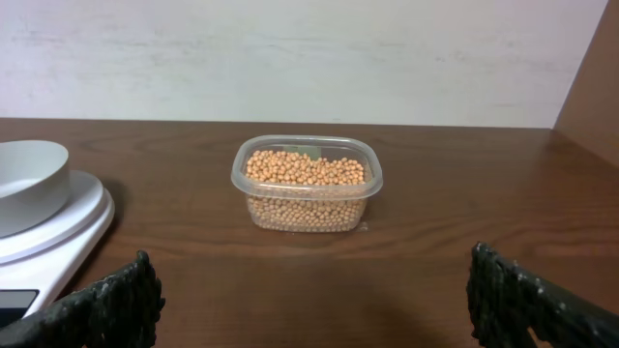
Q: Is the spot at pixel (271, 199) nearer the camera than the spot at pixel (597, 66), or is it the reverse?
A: The spot at pixel (271, 199) is nearer.
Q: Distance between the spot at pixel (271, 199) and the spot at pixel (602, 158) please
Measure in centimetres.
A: 59.4 centimeters
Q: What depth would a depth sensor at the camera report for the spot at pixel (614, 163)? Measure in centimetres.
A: Roughly 52.3 centimeters from the viewpoint.
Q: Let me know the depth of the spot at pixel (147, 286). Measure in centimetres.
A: About 9.1 centimeters.
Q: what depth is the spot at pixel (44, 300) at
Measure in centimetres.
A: About 25.1 centimeters.
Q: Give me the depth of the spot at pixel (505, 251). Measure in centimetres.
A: It's about 33.8 centimeters away.
